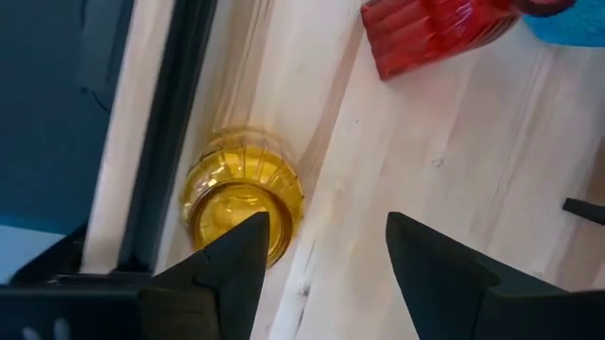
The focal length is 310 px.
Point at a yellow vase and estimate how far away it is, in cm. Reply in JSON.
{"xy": [244, 193], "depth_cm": 11.6}
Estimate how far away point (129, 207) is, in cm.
19.4
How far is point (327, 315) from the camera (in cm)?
24.3
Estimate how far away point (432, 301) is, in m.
0.076
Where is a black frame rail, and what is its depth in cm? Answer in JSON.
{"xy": [165, 124], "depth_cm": 19.2}
